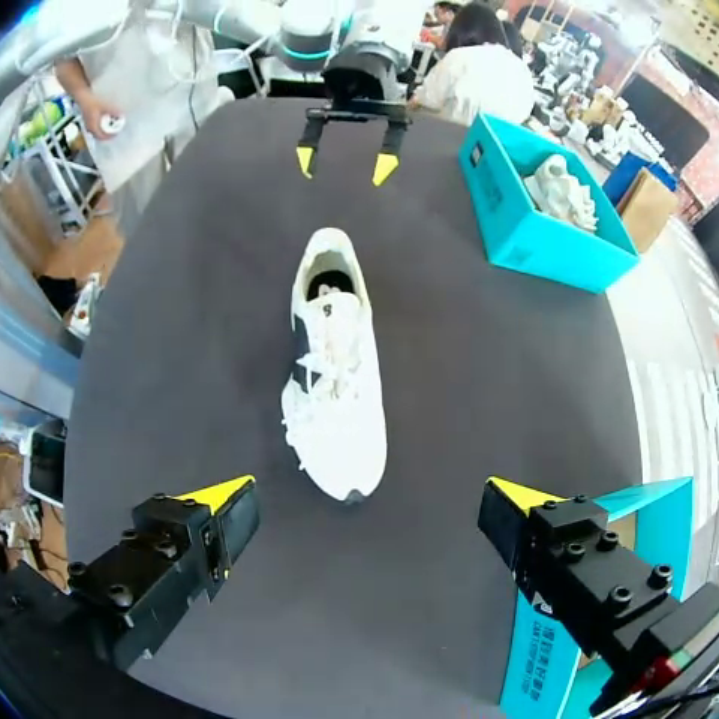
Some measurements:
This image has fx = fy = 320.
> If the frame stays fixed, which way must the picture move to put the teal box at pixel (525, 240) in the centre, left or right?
left
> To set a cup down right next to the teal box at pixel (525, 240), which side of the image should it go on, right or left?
right
